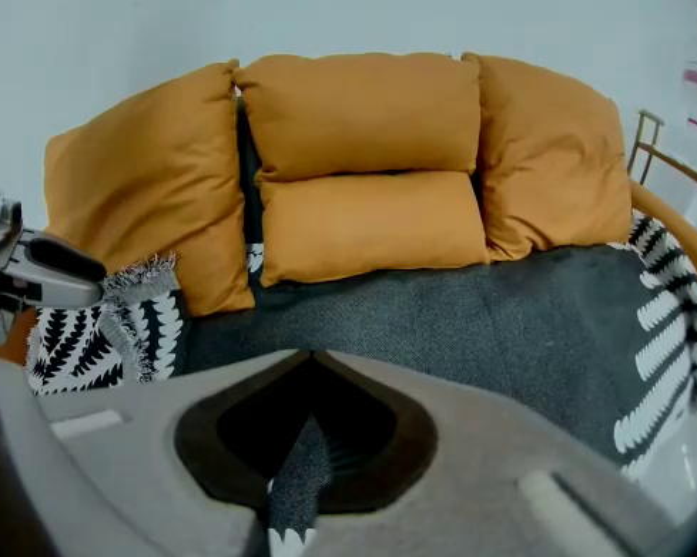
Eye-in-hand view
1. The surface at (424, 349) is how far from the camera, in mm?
Roughly 251 millimeters.
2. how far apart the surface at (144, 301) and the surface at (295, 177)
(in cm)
The distance is about 28.0 centimeters.
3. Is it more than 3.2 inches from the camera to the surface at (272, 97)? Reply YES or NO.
YES
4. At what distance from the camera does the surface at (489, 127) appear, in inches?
Roughly 10.8 inches from the viewpoint.
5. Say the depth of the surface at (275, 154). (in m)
That's 0.239 meters.
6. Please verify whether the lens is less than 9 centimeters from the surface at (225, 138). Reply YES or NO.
NO
